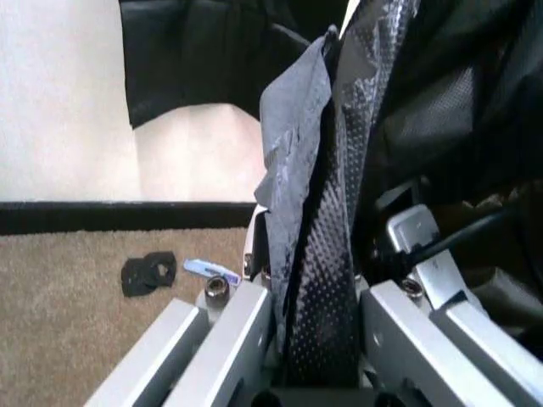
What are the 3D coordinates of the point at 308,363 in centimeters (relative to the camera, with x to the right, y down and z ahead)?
(1.2, 3.8, 8.8)

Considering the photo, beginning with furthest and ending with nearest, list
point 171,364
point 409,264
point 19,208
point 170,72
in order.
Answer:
point 19,208
point 170,72
point 409,264
point 171,364

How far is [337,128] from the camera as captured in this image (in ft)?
0.275

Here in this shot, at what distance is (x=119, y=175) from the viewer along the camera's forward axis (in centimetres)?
45.7

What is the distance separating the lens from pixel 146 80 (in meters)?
0.335

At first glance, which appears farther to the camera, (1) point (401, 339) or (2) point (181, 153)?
(2) point (181, 153)

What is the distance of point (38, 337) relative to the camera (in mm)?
374

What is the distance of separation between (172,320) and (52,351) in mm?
417

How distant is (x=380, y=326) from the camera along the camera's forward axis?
8.1cm

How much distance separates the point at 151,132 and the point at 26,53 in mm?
159

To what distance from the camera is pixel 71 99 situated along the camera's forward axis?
372 mm

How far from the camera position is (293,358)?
8.9 centimetres

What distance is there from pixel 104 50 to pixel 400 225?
0.385m

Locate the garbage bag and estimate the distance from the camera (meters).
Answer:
(318, 253), 0.085 meters

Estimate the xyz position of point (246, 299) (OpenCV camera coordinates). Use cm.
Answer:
(-0.7, 2.1, 8.4)

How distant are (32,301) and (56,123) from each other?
0.197 m

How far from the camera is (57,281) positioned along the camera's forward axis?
1.385 ft

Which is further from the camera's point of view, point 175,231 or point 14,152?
point 175,231
